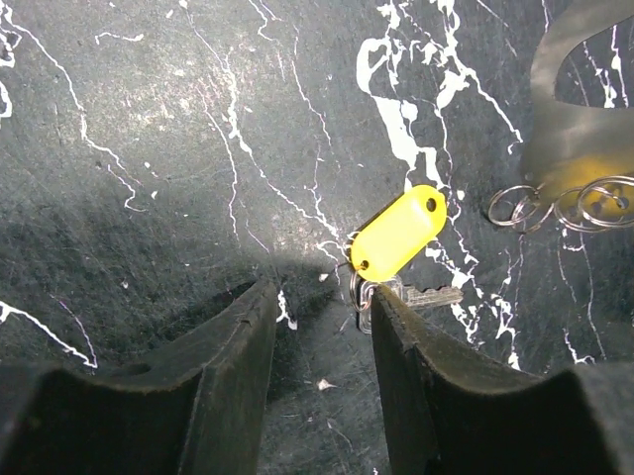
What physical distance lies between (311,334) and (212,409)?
98mm

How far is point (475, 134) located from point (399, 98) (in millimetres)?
42

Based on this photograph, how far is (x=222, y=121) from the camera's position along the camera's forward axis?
14.1cm

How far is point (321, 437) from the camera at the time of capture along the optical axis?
16.9 cm

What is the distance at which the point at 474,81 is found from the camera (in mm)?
181

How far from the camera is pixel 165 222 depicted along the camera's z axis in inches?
5.39

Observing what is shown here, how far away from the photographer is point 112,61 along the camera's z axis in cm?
12.6

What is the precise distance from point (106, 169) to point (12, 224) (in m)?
0.03

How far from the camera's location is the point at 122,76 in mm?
128

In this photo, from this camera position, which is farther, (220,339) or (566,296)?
(566,296)

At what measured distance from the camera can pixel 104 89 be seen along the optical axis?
126 millimetres

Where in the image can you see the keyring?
[399,235]

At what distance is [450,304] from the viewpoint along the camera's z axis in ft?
0.62

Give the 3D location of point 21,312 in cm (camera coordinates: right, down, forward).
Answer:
(-8.5, 2.2, 12.4)

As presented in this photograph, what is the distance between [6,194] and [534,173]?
0.20 meters

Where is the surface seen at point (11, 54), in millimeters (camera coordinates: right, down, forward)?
(-82, -49, 117)

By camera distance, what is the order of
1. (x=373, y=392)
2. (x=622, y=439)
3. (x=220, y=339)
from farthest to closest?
(x=373, y=392)
(x=220, y=339)
(x=622, y=439)

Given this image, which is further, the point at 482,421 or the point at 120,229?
the point at 120,229
